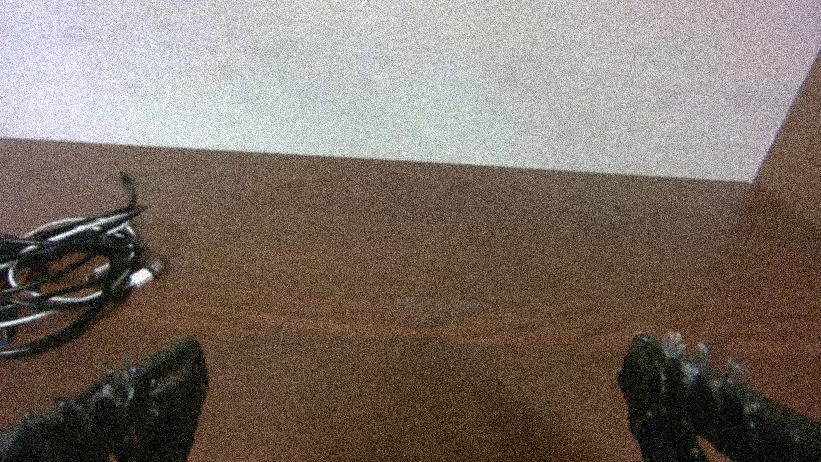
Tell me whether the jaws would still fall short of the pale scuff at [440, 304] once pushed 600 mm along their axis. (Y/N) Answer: N
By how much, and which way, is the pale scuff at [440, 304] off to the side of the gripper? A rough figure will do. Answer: 28 mm right
